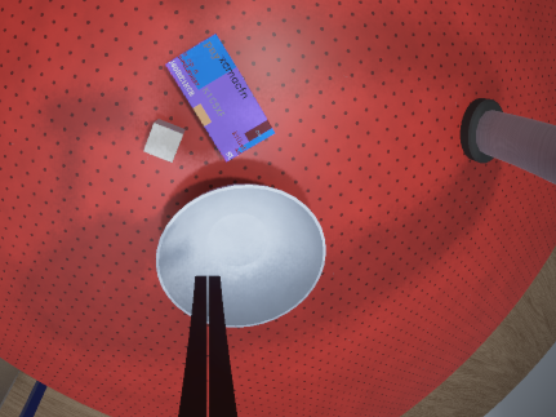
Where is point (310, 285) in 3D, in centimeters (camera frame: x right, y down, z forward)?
(3.9, 8.8, 35.6)

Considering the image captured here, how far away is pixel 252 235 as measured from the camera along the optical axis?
1.222 ft

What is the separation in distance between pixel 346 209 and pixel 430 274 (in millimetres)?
217

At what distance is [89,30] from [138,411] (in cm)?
64.5

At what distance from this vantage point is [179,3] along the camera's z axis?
25.8cm

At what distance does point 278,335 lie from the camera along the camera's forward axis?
0.46m

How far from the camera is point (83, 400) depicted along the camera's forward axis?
46.7cm

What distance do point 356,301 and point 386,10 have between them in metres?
0.39

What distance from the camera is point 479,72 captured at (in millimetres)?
364

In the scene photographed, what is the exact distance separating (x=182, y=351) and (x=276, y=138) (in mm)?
341

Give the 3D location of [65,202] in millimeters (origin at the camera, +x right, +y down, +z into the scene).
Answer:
(-247, -1, 312)

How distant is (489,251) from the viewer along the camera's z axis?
1.649 feet

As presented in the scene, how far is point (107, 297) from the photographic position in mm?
375

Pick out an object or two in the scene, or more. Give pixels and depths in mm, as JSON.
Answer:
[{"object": "bowl", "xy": [243, 251], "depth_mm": 378}, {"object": "cube", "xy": [164, 140], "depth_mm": 282}, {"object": "box", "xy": [221, 97], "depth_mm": 286}]

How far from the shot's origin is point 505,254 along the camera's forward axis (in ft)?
1.72
